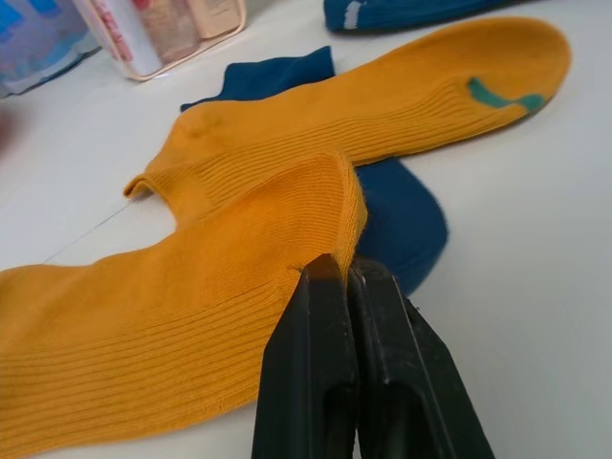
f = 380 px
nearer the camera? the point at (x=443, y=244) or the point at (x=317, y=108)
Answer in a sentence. Between the point at (x=317, y=108) and the point at (x=443, y=244), the nearer to the camera turns out to be the point at (x=443, y=244).
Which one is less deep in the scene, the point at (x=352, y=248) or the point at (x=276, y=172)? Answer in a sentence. When the point at (x=352, y=248) and the point at (x=276, y=172) are compared by distance to the camera, the closer is the point at (x=352, y=248).
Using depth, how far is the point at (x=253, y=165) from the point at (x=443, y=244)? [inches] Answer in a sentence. The segment joining the point at (x=253, y=165) and the point at (x=443, y=244) has a length of 3.8 in.
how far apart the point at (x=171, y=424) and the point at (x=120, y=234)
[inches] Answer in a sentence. distance from the point at (x=171, y=424) to the point at (x=120, y=234) is roughly 4.9 in
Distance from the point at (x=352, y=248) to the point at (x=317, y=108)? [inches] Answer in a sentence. Measured in 3D, the distance from the point at (x=317, y=108) to the point at (x=352, y=248) is 5.1 in.
